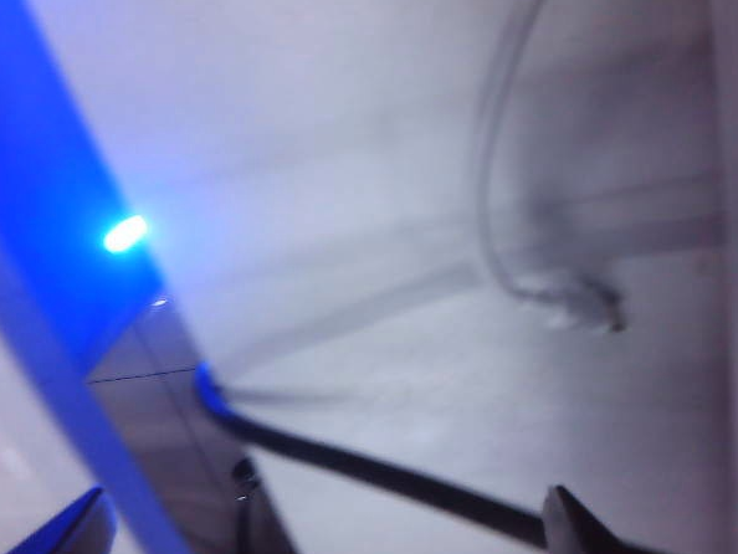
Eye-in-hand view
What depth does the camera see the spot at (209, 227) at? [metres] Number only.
0.175
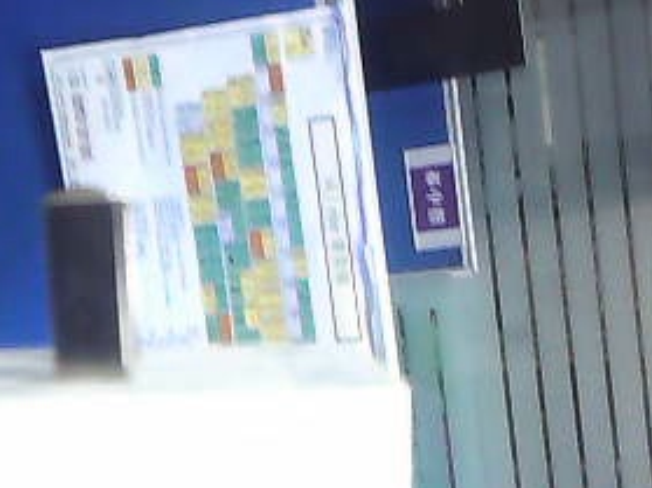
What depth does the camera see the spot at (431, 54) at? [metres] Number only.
1.488
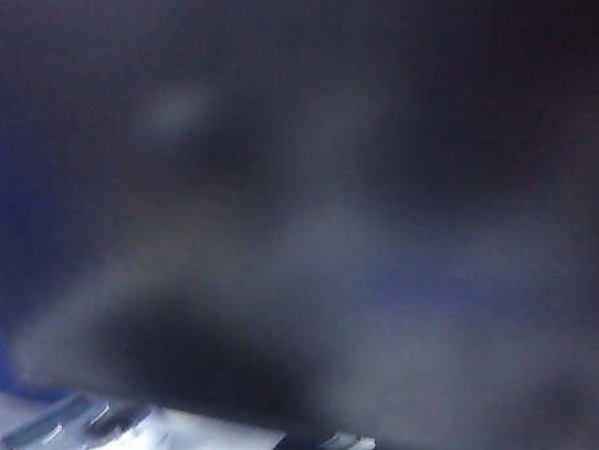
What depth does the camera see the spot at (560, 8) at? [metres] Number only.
0.223
